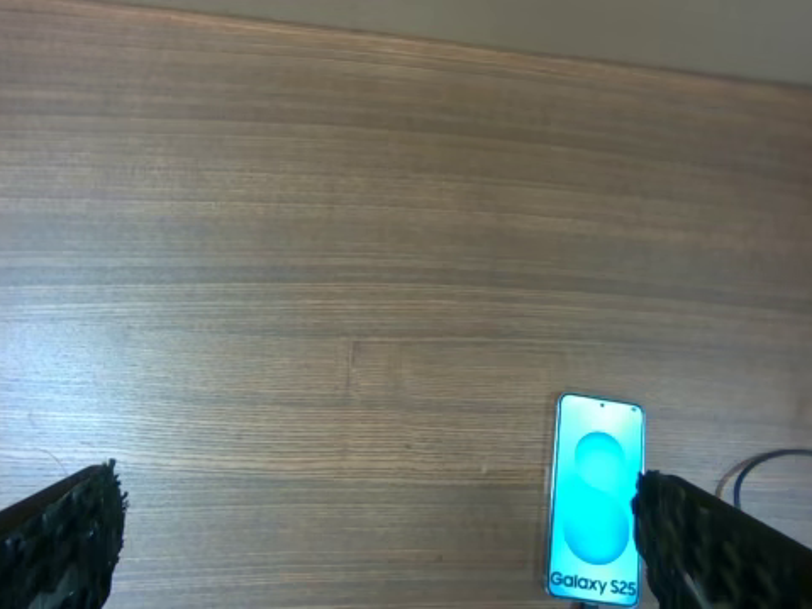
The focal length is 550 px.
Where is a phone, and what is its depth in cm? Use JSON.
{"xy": [594, 565], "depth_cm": 40.0}
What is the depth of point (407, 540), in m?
0.393
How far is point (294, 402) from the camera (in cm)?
40.8
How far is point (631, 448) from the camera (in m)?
0.425
